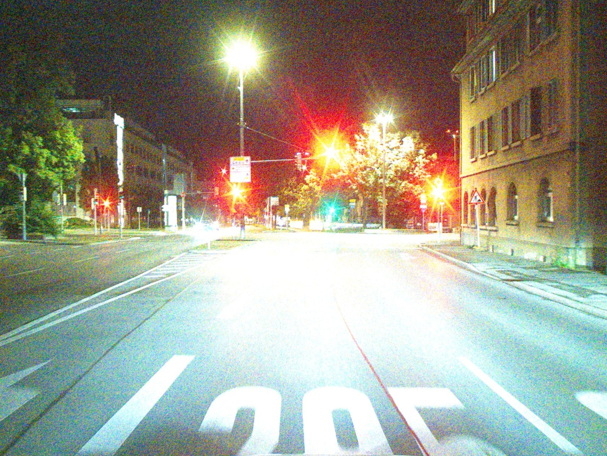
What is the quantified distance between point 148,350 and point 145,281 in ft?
27.7

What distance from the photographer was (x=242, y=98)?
4479 cm

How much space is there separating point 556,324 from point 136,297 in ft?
25.1

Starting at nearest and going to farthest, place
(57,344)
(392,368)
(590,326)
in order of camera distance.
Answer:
1. (392,368)
2. (57,344)
3. (590,326)

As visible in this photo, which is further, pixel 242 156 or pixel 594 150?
pixel 242 156

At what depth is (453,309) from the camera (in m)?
11.4

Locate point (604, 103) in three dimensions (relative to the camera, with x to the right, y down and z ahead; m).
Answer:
(9.68, -3.80, 19.90)

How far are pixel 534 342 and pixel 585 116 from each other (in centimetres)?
1397

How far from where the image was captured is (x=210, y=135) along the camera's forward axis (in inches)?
1753

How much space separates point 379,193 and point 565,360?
212 feet

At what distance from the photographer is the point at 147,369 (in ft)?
20.8

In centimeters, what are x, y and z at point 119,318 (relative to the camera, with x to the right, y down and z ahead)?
(-286, 135, 961)

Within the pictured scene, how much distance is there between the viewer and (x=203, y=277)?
55.3ft

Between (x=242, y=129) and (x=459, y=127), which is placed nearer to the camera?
(x=459, y=127)

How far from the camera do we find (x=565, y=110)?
2052 cm

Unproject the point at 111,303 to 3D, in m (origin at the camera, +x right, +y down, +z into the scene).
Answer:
(-3.51, 1.31, 11.27)

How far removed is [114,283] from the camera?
14919 mm

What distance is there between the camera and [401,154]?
244 ft

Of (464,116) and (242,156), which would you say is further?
(242,156)

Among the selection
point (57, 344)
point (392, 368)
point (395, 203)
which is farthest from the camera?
point (395, 203)

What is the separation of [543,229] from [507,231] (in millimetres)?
4689

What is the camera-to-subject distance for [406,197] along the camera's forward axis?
75.8 metres

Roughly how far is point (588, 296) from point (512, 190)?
15.3 m
